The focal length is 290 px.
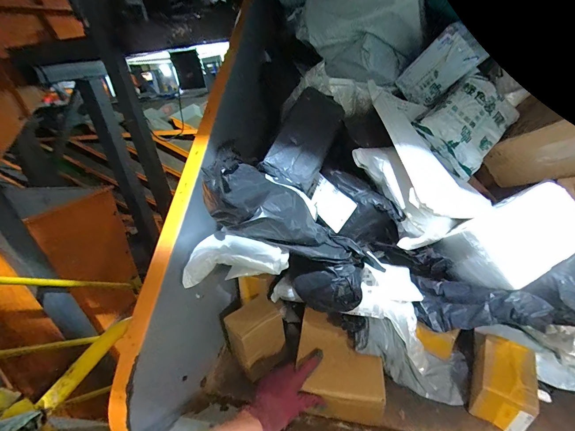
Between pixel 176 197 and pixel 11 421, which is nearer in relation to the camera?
pixel 11 421

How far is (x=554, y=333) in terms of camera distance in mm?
552

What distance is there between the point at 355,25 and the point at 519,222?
522mm

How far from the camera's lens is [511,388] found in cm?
49.2

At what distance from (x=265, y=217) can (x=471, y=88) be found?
1.696ft

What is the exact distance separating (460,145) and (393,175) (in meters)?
0.169

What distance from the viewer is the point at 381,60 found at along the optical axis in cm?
68.3

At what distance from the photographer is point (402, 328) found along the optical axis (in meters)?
0.567

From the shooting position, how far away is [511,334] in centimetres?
63.6

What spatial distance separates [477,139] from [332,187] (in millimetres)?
316

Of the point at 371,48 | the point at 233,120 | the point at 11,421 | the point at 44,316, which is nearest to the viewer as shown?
the point at 11,421

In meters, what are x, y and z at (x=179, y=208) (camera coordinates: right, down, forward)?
(-0.208, -0.013, 0.563)

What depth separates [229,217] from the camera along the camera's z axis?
0.466 meters

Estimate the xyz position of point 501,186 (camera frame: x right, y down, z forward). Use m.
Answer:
(0.493, -0.068, 0.675)

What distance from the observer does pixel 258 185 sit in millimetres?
511

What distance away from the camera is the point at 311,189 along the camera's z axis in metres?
0.667

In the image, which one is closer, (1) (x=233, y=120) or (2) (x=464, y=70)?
(2) (x=464, y=70)

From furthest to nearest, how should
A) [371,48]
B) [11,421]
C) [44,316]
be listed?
1. [44,316]
2. [371,48]
3. [11,421]

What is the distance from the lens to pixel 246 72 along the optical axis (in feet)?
2.953

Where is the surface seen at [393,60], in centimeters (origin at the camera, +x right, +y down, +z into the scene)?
(25.1, -37.0, 69.6)

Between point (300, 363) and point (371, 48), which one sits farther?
point (371, 48)

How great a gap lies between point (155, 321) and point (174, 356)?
9.2 centimetres

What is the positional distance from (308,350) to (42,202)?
169.8 cm
